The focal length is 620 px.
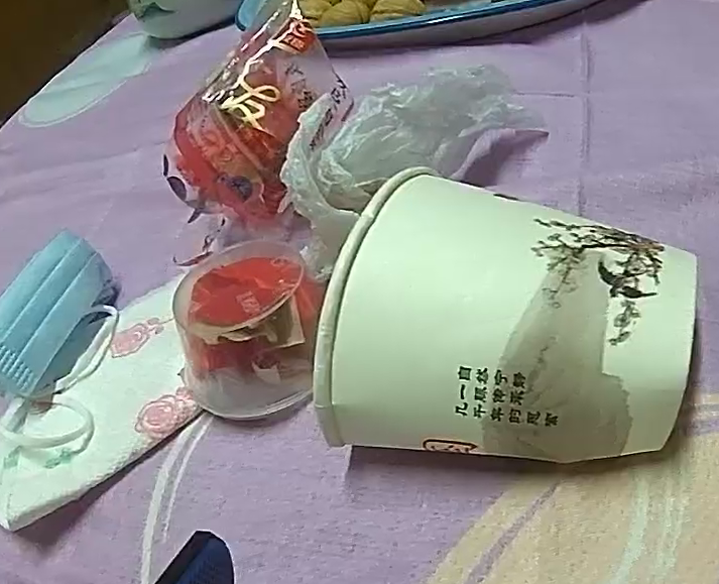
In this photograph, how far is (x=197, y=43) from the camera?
0.485 metres

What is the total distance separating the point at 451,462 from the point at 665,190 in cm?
13.0

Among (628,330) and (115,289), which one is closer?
(628,330)

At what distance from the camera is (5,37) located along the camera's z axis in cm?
180.5

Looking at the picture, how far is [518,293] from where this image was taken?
137 millimetres

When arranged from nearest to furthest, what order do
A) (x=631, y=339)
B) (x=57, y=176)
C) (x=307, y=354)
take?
(x=631, y=339), (x=307, y=354), (x=57, y=176)

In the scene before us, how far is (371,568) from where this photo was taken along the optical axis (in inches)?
5.64

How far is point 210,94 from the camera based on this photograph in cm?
21.7

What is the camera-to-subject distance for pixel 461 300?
13.9 cm

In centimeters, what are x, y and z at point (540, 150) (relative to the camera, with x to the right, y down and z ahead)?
(7.1, -5.9, 24.1)

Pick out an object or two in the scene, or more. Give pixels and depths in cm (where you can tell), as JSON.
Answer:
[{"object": "folded blue face mask", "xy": [39, 308], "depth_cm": 22.7}, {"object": "white floral napkin", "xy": [61, 479], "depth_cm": 18.5}, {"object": "red-printed clear wrapper", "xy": [244, 125]}, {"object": "crumpled clear plastic bag", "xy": [406, 130]}]

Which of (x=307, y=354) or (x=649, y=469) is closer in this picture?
(x=649, y=469)

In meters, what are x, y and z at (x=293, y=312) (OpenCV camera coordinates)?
(-0.019, 0.006, 0.180)

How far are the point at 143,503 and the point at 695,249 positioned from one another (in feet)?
0.639

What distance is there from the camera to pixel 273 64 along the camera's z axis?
215 mm

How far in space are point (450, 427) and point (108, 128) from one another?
36.8 centimetres

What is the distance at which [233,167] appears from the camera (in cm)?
22.3

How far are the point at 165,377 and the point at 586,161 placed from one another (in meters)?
0.176
